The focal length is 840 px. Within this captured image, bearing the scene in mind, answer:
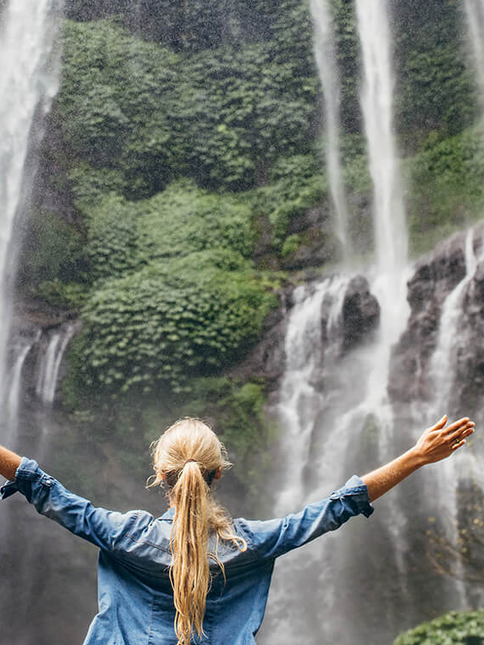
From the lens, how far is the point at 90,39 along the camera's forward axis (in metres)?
10.4

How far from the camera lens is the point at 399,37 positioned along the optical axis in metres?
10.3

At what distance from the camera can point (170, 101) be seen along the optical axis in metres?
10.4

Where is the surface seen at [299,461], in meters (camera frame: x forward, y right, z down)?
(8.36, 0.55, 1.36)

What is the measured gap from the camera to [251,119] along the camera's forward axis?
10338 millimetres

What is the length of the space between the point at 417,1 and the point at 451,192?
262 cm

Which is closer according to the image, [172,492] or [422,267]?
[172,492]

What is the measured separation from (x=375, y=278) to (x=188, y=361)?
220 cm

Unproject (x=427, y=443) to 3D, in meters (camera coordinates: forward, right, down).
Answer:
(1.88, 0.40, 0.26)

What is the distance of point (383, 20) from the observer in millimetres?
10366

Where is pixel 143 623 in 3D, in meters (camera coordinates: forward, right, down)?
(1.84, -0.21, 0.65)

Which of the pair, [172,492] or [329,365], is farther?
[329,365]

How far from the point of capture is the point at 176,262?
944 cm

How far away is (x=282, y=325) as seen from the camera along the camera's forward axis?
353 inches

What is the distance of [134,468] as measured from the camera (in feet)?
28.7

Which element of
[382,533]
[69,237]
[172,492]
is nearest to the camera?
[172,492]

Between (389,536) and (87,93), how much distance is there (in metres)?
6.24

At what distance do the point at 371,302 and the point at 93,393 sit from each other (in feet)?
10.1

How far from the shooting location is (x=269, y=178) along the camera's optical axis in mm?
10135

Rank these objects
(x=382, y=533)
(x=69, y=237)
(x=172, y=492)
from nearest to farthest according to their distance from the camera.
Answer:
1. (x=172, y=492)
2. (x=382, y=533)
3. (x=69, y=237)

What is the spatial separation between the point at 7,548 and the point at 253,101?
19.5 feet

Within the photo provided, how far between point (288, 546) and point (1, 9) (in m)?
9.78
